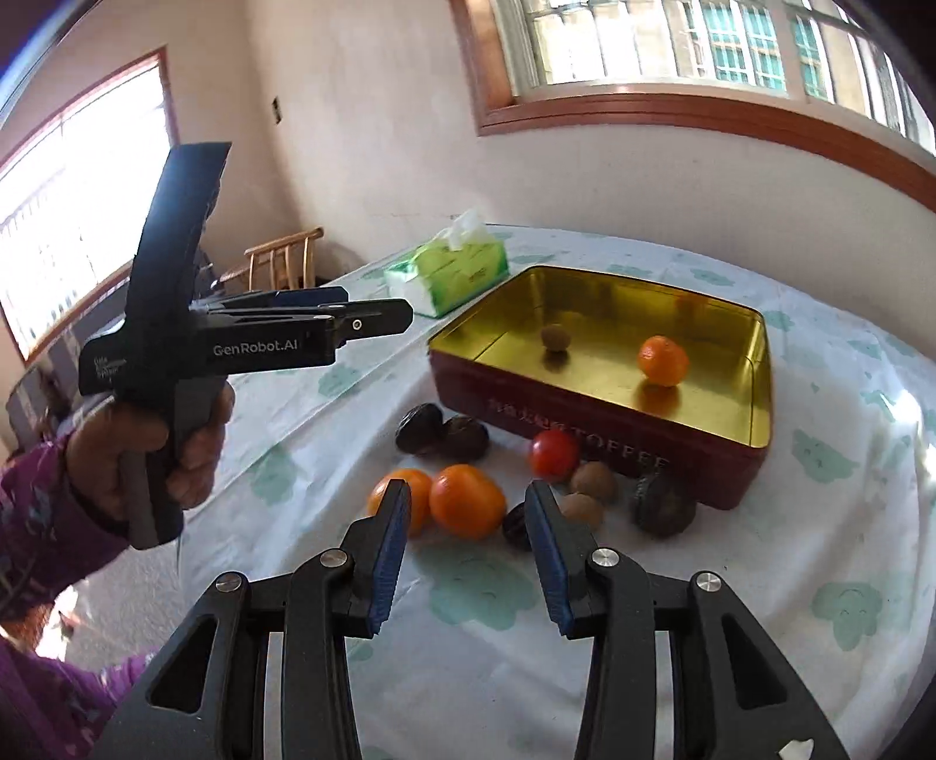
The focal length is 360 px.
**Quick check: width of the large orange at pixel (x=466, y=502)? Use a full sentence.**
The true width of the large orange at pixel (x=466, y=502) is 40 millimetres.

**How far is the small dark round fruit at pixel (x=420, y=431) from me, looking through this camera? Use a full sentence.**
The small dark round fruit at pixel (x=420, y=431) is at a depth of 229 millimetres.

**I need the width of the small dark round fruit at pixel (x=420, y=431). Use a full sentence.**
For the small dark round fruit at pixel (x=420, y=431), the width is 30 millimetres.

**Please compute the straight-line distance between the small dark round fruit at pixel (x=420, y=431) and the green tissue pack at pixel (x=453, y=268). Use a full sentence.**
Measured in 3D, the distance from the small dark round fruit at pixel (x=420, y=431) to the green tissue pack at pixel (x=453, y=268) is 233 millimetres.

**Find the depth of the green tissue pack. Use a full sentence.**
From the viewpoint of this photo, the green tissue pack is 389 millimetres away.

